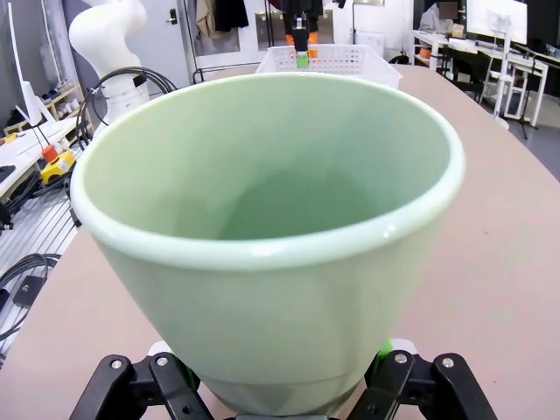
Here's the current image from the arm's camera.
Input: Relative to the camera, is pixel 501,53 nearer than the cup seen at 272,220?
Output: No
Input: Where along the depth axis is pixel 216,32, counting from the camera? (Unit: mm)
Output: Around 3306 millimeters
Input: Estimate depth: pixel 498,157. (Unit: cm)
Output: Around 35.5 centimeters
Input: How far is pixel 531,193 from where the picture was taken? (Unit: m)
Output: Around 0.291 meters
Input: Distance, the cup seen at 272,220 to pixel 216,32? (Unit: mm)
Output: Around 3985 millimeters
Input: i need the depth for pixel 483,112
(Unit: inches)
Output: Around 19.1 inches
